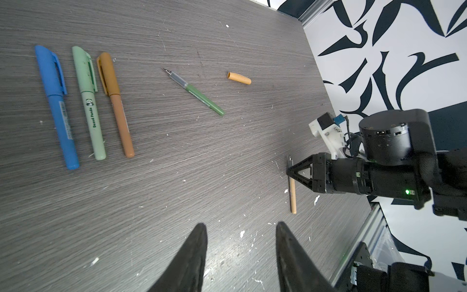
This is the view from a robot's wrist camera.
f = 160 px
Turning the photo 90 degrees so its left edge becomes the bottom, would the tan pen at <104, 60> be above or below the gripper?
below
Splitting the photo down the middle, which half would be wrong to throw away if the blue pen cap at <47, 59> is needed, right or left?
left
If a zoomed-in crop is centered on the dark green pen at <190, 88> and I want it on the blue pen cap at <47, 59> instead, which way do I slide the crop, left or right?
left
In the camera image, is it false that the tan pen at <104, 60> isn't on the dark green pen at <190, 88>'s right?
no
